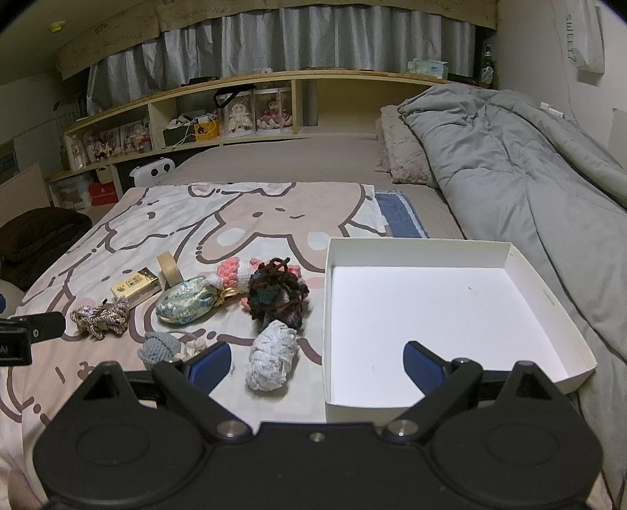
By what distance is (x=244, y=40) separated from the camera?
3.609ft

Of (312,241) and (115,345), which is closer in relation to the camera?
(115,345)

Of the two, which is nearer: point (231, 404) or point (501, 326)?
point (231, 404)

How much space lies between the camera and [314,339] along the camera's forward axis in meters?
0.346

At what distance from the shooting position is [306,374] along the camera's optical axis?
0.303 metres

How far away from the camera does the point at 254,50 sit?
3.766 feet

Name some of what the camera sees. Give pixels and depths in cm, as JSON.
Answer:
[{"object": "grey duvet", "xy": [509, 156], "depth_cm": 58.1}, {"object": "white yarn ball", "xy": [272, 355], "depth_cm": 27.8}, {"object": "empty white box", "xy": [438, 309], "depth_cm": 37.1}, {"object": "pillow", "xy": [403, 161], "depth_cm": 81.1}, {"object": "long wooden shelf", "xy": [274, 105], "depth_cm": 115.0}]

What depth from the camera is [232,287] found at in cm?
38.1

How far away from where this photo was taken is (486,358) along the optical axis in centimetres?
30.0

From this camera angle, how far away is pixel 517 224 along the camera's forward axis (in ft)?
1.412

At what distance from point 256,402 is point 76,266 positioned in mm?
483

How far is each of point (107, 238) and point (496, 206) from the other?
826 millimetres

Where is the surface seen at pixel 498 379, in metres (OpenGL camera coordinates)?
(0.056, -0.034, -0.075)

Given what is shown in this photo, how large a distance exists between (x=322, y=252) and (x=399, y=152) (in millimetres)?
527

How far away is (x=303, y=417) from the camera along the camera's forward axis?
0.853 ft

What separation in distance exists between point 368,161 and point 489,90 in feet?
1.841

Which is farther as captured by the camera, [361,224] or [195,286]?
[361,224]

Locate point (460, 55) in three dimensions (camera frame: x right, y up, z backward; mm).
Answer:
(726, 1128, -1072)
